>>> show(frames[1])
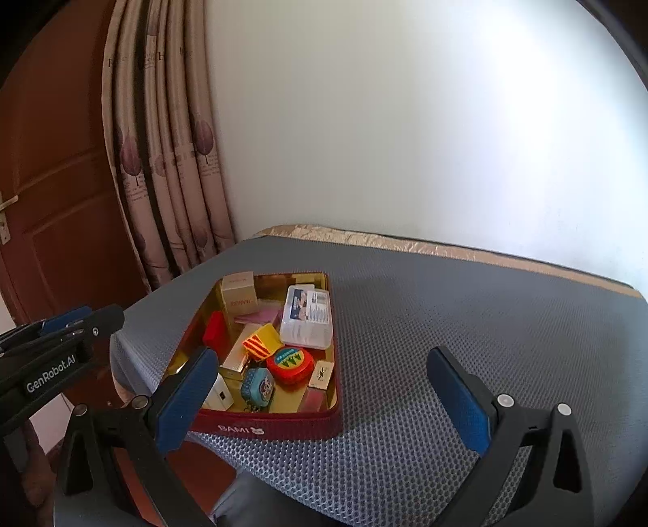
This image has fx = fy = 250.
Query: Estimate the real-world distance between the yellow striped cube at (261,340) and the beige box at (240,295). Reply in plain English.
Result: From the yellow striped cube at (261,340) to the beige box at (240,295) it is 80 millimeters.
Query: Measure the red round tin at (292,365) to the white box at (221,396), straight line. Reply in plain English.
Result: From the red round tin at (292,365) to the white box at (221,396) it is 84 millimeters.
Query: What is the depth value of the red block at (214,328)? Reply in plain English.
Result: Relative to the camera, the red block at (214,328) sits at a depth of 293 millimeters.
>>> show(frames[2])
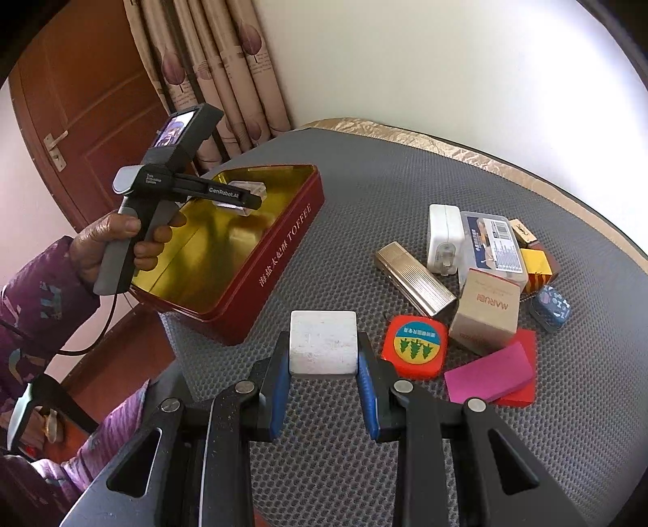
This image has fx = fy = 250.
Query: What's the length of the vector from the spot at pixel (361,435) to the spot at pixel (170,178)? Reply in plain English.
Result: The direct distance between the spot at pixel (361,435) and the spot at pixel (170,178) works out to 275 millimeters.
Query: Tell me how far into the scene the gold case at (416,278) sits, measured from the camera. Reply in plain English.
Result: The z-distance from the camera to the gold case at (416,278) is 213 millimeters.
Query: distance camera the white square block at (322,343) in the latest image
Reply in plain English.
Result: The camera depth at the white square block at (322,343) in the latest image is 108 millimeters.
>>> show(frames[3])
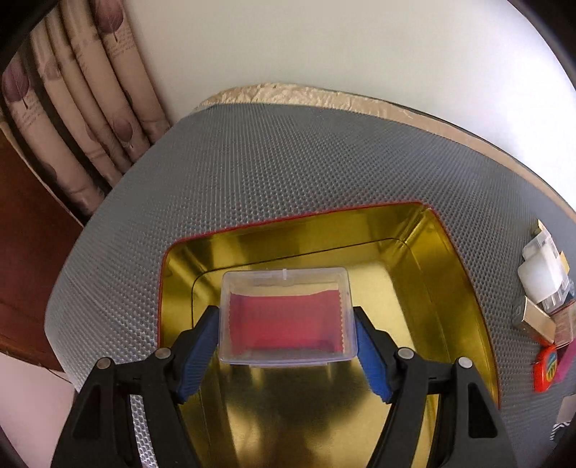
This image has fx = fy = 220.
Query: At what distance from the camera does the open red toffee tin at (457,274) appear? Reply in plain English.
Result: As far as I can tell, the open red toffee tin at (457,274) is 102 millimeters from the camera.
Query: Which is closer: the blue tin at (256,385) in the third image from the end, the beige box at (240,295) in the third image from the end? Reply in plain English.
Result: Between the blue tin at (256,385) in the third image from the end and the beige box at (240,295) in the third image from the end, the one closer to the camera is the blue tin.
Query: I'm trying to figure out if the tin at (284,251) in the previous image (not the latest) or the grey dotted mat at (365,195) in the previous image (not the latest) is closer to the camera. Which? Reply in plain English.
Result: Measured from the camera, the closer of the tin at (284,251) in the previous image (not the latest) and the grey dotted mat at (365,195) in the previous image (not the latest) is the tin.
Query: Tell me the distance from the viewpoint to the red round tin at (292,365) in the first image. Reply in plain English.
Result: Measured from the camera, the red round tin at (292,365) in the first image is 256 millimeters away.
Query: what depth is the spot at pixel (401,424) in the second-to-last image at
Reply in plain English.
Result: Seen from the camera, the spot at pixel (401,424) in the second-to-last image lies at a depth of 64 millimeters.
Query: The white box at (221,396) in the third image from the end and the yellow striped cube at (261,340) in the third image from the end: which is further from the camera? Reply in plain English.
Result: Comparing how far the white box at (221,396) in the third image from the end and the yellow striped cube at (261,340) in the third image from the end are from the camera, the farther is the yellow striped cube.
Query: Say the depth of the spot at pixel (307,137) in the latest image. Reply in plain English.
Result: The depth of the spot at pixel (307,137) in the latest image is 255 millimeters.
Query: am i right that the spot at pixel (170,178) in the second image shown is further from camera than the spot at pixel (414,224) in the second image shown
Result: no
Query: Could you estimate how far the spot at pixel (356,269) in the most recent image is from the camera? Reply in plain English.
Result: In camera coordinates, the spot at pixel (356,269) in the most recent image has a depth of 158 millimeters.
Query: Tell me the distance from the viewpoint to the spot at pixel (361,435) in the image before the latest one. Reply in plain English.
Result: The range from the camera to the spot at pixel (361,435) in the image before the latest one is 159 millimeters.
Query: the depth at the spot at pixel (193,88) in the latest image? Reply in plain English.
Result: The camera sees the spot at pixel (193,88) in the latest image at a depth of 461 millimeters.
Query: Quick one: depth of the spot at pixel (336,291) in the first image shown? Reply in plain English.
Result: Relative to the camera, the spot at pixel (336,291) in the first image shown sits at a depth of 425 millimeters.
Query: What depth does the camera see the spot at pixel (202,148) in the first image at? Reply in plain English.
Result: The camera's distance to the spot at pixel (202,148) in the first image comes out to 767 millimeters.
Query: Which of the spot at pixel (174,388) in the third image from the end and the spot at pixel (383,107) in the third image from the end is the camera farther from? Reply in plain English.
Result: Measured from the camera, the farther of the spot at pixel (174,388) in the third image from the end and the spot at pixel (383,107) in the third image from the end is the spot at pixel (383,107) in the third image from the end.
